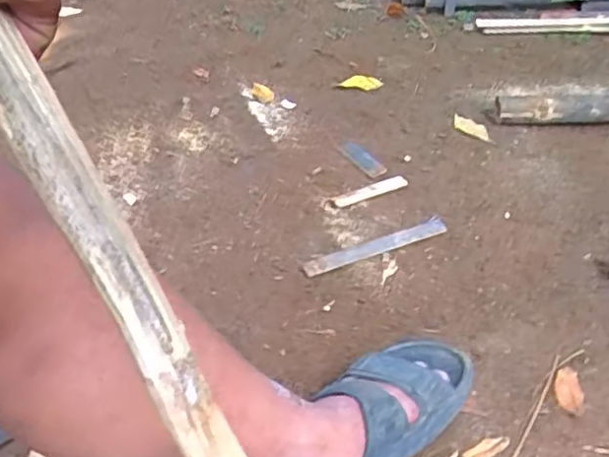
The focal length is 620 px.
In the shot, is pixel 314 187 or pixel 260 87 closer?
pixel 314 187

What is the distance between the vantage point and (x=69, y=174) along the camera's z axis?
245mm

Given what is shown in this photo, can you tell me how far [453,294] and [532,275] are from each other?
0.133 meters

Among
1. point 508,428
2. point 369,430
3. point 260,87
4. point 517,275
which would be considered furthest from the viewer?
point 260,87

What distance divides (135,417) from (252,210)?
60.9 cm

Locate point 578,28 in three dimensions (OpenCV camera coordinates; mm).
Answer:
(721, -527, 1599)

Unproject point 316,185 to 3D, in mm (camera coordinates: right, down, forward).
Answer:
(21, -72, 1035)

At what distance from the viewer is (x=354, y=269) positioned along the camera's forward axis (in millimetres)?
877

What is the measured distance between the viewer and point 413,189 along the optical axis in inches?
39.76

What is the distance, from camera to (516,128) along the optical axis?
3.814 ft

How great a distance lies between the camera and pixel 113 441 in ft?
1.344

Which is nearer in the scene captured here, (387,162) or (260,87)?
(387,162)

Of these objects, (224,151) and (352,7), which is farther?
(352,7)

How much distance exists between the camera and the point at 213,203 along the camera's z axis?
1007 millimetres

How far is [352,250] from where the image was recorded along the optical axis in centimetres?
90.9

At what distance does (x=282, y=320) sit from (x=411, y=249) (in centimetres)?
23.7

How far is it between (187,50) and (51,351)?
118.3cm

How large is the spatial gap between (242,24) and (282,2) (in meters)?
0.160

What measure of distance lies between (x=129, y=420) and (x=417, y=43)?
126.5cm

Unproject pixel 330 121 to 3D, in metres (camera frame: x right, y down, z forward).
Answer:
(0.051, -0.207, 1.198)

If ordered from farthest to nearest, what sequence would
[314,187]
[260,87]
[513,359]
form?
[260,87]
[314,187]
[513,359]

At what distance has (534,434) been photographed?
66.8 centimetres

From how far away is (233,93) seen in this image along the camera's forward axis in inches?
50.82
